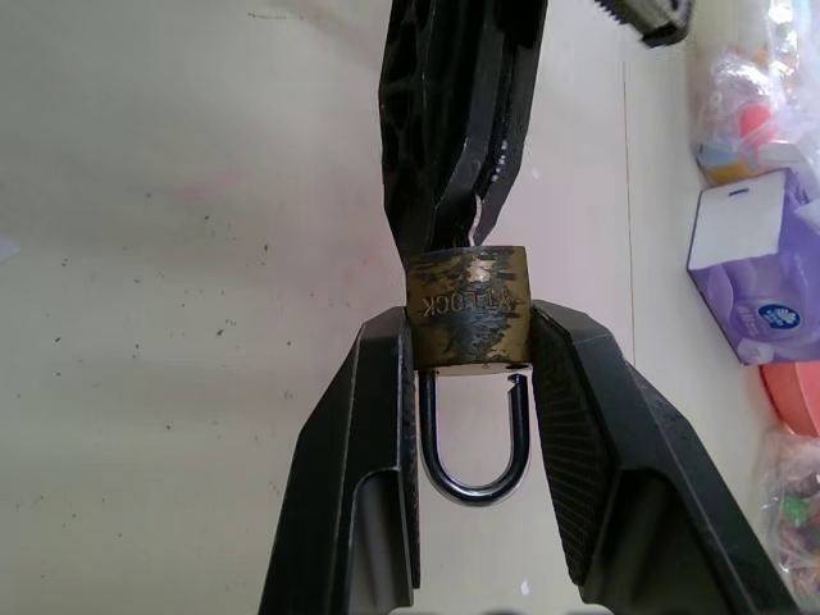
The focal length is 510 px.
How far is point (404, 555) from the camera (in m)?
0.06
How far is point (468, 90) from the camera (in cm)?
9.5
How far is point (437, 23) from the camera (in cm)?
9.6
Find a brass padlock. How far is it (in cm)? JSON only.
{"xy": [468, 294], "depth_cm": 9.1}
